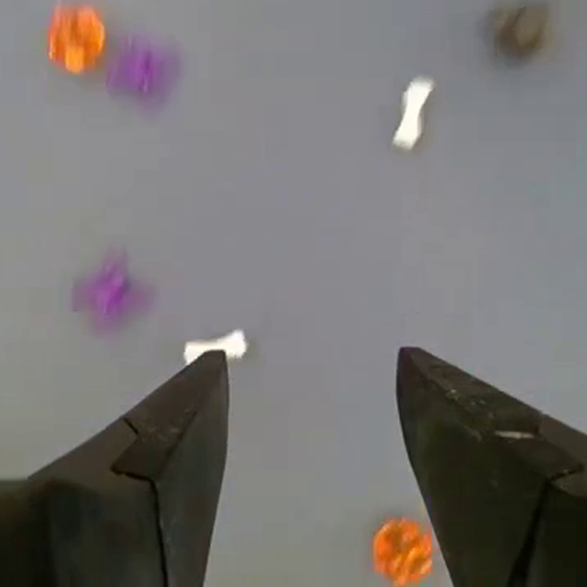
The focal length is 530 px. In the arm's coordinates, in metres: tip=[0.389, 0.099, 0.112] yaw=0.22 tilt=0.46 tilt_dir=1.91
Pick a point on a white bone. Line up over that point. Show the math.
White bone: pixel (419, 88)
Where the gripper would land: (303, 361)
Gap right in the picture ≈ 0.049 m
Gap up in the picture ≈ 0.112 m
Picture right, in the arm's axes = (cos(yaw), sin(yaw)) = (cos(0.22), sin(0.22)) = (0.976, 0.218)
Picture up, in the arm's axes = (-sin(yaw), cos(yaw)) = (-0.218, 0.976)
Move = gap right * picture right + gap up * picture up = 0.049 * (0.976, 0.218) + 0.112 * (-0.218, 0.976) = (0.023, 0.120) m
Goal = tip + move = (0.389, 0.099) + (0.023, 0.120) = (0.412, 0.219) m
Distance to move = sqrt(0.023^2 + 0.120^2) = 0.122 m
Lined up before moving (within 0.02 m)? 0.122 >= 0.02, so no
